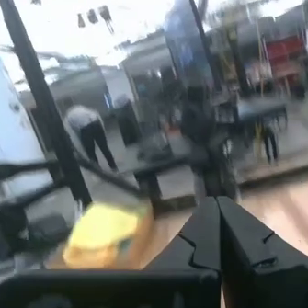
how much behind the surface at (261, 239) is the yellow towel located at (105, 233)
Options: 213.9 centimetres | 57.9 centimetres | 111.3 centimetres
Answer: 57.9 centimetres
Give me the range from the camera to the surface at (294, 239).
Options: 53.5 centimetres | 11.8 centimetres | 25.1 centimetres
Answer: 53.5 centimetres
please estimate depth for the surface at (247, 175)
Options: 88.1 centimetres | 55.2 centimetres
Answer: 88.1 centimetres
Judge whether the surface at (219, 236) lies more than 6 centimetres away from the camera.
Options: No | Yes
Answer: Yes
